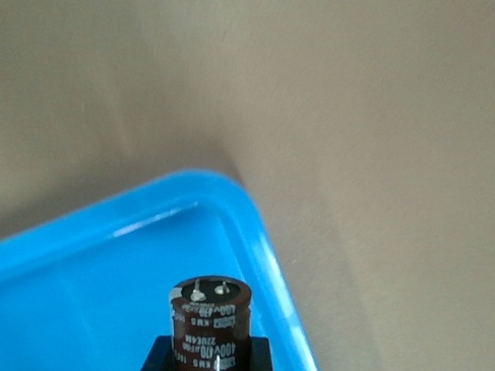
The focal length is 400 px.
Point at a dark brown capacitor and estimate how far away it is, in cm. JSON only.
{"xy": [210, 311], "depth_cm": 13.2}
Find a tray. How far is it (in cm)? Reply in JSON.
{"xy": [60, 306], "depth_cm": 25.4}
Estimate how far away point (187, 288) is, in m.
0.148
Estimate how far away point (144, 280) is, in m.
0.250
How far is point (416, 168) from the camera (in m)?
0.239
